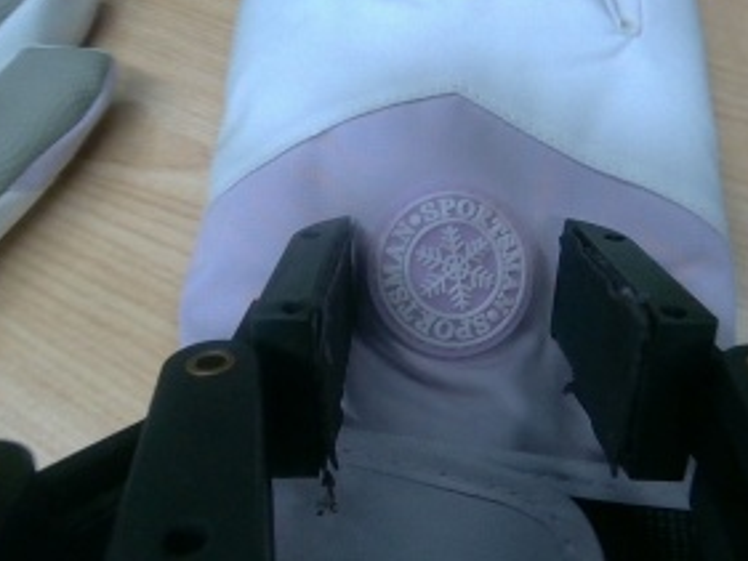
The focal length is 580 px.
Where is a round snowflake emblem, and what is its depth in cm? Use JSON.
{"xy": [453, 272], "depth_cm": 9.4}
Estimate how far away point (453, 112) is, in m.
0.096
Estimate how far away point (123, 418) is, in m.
0.124
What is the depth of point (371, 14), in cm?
10.4
